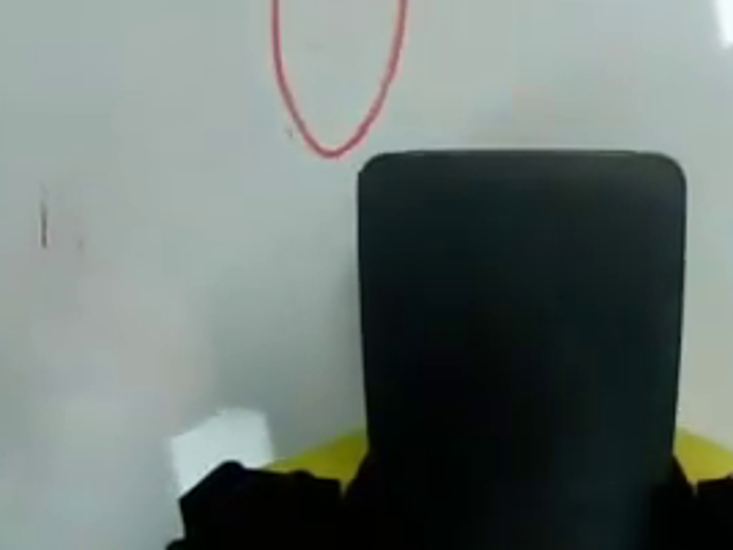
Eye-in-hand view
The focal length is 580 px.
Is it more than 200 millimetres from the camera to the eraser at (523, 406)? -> No
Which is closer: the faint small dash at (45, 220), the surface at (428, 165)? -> surface at (428, 165)
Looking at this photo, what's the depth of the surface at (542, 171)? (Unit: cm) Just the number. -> 8.0
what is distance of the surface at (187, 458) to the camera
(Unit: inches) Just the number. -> 6.0
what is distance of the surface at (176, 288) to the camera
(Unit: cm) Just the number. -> 14.5
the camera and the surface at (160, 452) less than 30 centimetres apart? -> Yes
